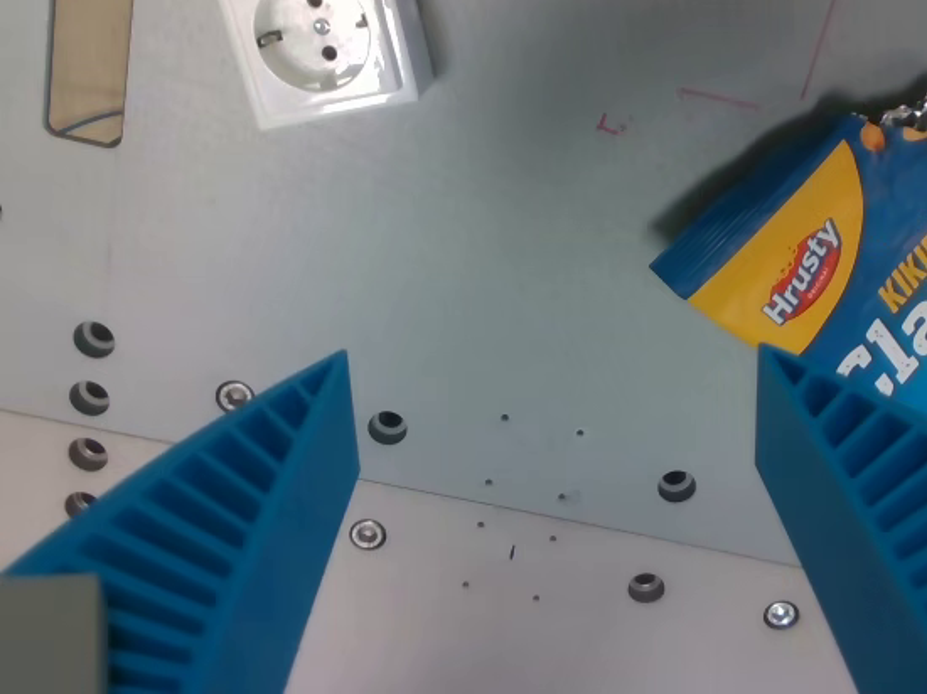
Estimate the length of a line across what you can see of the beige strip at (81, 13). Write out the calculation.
True span ≈ 3.1 cm
Edges: (51, 12), (132, 17)
Span in the image = √((132 - 51)² + (17 - 12)²) = 81 px
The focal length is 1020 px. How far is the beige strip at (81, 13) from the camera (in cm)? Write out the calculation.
Distance from the camera = focal length · true span / span in the image = 1020 · 3.1 / 81 = 39.0 cm
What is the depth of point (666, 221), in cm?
44.1
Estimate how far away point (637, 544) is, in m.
0.51
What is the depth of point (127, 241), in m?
0.44
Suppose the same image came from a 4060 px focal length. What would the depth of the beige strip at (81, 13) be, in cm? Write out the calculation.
Distance from the camera = focal length · true span / span in the image = 4060 · 3.1 / 81 = 155.4 cm
